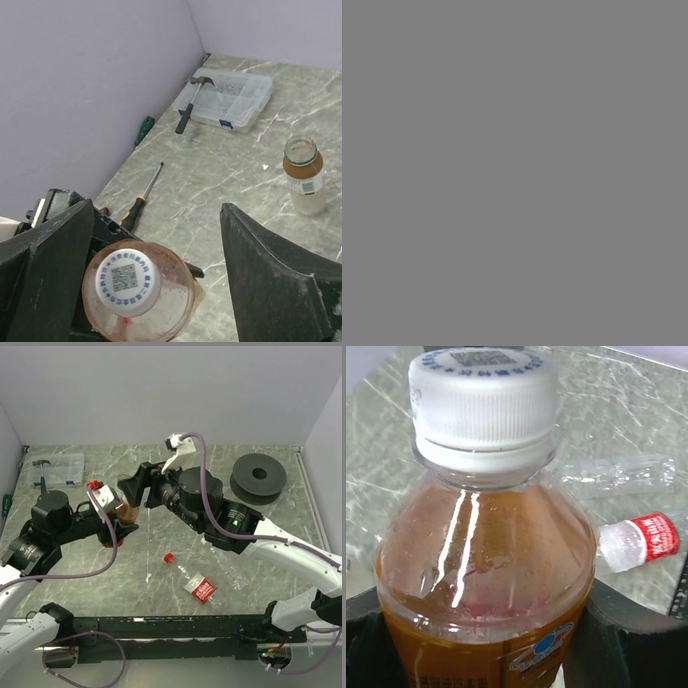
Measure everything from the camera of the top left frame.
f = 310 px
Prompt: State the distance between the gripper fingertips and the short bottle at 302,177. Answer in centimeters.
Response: It measures 33.0 centimeters.

